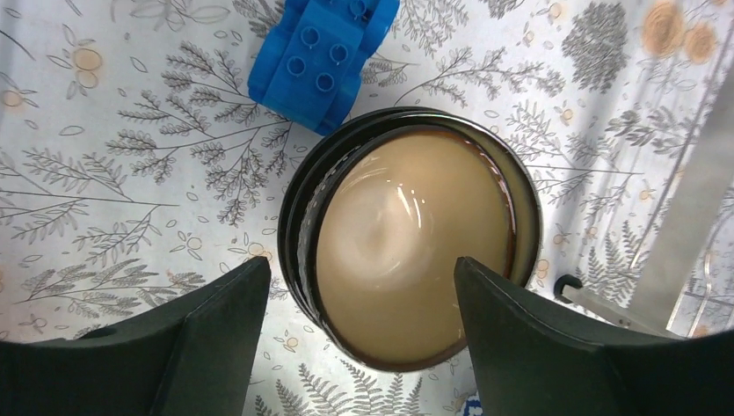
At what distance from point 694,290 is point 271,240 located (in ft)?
1.286

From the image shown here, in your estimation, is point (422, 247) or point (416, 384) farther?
point (416, 384)

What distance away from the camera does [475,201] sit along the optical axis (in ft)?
0.644

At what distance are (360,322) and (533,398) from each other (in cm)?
11.5

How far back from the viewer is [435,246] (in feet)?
0.676

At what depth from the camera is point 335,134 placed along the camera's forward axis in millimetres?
170

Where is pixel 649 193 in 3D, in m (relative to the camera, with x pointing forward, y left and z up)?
(0.313, -0.238, 0.013)

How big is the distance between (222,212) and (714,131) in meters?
0.321

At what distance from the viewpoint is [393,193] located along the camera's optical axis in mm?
200

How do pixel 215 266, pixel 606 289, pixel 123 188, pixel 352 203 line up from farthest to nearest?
1. pixel 606 289
2. pixel 215 266
3. pixel 123 188
4. pixel 352 203

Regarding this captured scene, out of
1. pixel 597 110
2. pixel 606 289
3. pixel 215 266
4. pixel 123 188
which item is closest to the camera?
pixel 123 188

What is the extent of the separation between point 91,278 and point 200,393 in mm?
185

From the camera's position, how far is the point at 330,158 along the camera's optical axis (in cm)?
16.6

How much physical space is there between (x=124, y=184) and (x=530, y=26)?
0.278 metres

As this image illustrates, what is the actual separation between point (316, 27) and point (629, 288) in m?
0.336

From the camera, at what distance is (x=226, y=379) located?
10.2cm

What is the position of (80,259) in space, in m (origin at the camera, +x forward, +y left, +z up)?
(0.220, 0.168, -0.030)

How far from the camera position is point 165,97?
0.701ft

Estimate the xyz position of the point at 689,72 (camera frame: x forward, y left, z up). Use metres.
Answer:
(0.299, -0.259, 0.108)

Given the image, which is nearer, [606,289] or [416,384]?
[416,384]

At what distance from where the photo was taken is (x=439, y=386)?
0.301m

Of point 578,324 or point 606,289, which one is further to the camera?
point 606,289

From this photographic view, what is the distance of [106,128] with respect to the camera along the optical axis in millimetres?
210
